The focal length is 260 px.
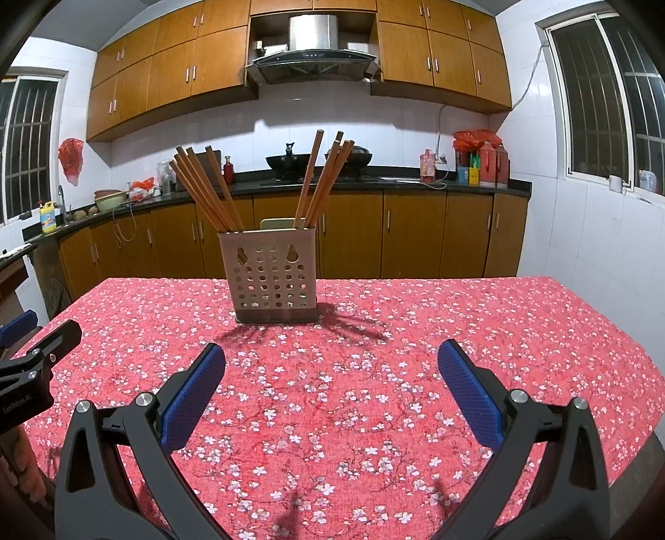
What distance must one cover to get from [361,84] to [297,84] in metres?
0.50

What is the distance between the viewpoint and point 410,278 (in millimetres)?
1622

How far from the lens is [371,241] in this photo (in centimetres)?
151.8

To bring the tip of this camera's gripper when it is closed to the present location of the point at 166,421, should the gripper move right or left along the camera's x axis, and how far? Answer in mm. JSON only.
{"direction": "left", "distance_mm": 53}

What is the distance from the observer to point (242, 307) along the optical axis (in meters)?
0.36

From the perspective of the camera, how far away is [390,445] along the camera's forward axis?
18.3 centimetres

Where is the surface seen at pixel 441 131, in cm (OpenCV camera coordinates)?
(90.6, -114.6, 177.1)

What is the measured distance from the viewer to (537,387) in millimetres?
207

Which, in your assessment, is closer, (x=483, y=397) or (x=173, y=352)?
(x=483, y=397)

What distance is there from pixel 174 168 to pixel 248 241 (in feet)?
0.45

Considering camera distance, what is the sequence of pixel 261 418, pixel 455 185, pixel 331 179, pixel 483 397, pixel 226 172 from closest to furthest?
pixel 483 397
pixel 261 418
pixel 331 179
pixel 455 185
pixel 226 172

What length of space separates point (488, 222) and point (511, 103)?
3.549 ft

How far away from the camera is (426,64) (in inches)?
49.57

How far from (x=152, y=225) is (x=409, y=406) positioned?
1.77m

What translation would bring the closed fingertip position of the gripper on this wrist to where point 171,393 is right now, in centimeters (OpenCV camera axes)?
(-5.7, 0.7, -6.0)

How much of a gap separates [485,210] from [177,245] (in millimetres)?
2044

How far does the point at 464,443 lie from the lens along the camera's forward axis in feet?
0.56

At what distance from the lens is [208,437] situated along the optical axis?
0.597 ft

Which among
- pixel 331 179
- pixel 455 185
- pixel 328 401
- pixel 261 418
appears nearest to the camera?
pixel 261 418

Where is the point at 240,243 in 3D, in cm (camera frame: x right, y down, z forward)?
(-11.9, -3.5, 31.9)

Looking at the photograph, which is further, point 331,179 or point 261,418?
point 331,179

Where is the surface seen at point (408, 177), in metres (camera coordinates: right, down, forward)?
(0.605, -0.729, 1.885)

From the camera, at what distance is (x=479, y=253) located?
62.09 inches

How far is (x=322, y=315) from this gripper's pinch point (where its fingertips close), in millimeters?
265

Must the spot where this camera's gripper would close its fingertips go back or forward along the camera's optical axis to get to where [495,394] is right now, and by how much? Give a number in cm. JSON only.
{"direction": "back", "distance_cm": 6.4}

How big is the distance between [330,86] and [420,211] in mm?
1211

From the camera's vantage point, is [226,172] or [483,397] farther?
[226,172]
